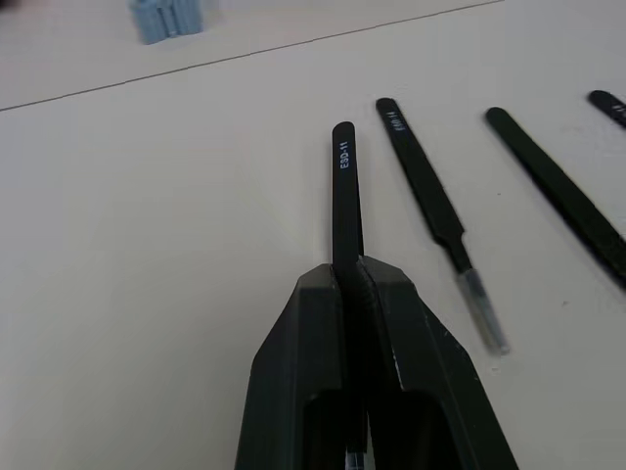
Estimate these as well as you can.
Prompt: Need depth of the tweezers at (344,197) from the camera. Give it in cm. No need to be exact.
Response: 12cm.

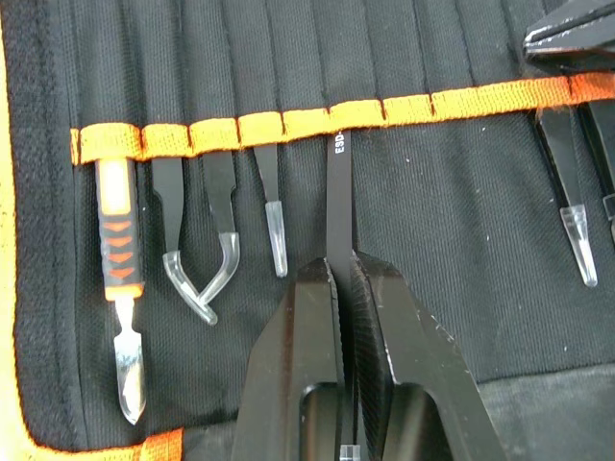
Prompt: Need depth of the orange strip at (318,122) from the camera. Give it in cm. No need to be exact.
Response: 12cm.

